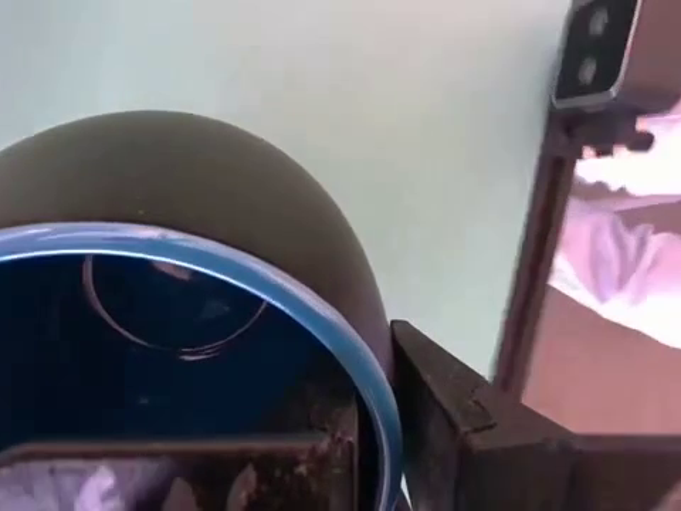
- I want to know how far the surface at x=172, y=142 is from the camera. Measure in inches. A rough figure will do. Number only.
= 3
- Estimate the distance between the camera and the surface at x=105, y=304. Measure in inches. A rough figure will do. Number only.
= 5
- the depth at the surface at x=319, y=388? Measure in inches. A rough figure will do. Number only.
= 3
